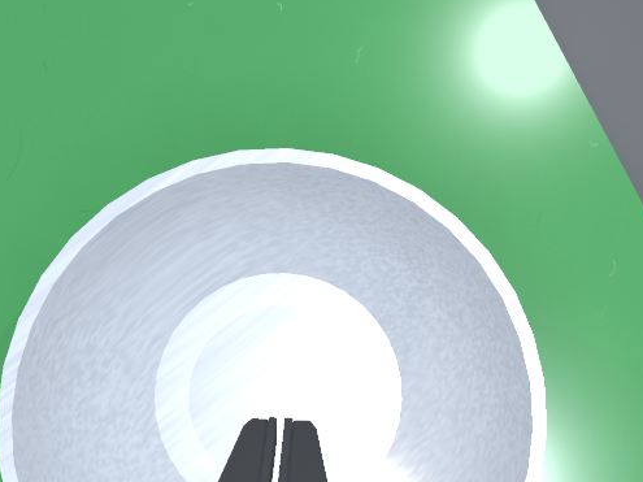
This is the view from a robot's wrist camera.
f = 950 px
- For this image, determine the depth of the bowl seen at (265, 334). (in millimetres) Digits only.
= 234
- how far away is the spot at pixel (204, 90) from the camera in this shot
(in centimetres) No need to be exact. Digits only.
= 24
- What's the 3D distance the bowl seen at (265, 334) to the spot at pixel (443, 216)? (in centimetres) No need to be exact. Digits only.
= 6
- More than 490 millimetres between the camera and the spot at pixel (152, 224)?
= Nope.
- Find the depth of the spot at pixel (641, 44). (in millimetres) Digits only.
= 245
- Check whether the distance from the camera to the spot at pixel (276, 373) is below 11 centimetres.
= Nope.
